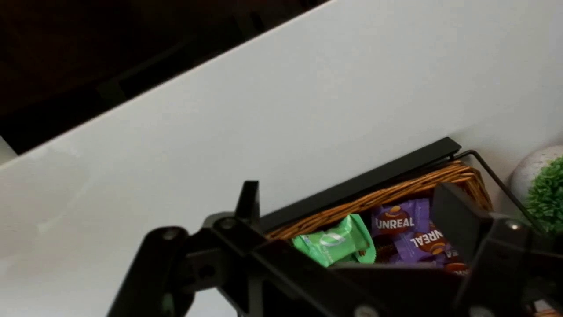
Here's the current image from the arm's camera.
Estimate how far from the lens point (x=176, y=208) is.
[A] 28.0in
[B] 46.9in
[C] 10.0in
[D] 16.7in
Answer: [D] 16.7in
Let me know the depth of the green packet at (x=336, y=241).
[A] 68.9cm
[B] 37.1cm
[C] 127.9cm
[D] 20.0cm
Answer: [B] 37.1cm
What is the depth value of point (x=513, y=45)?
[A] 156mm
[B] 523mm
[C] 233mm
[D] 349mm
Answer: [D] 349mm
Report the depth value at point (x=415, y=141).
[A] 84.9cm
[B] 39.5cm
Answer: [B] 39.5cm
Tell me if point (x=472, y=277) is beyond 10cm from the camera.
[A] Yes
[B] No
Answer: [B] No
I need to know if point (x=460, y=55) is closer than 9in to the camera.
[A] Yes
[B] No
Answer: [B] No
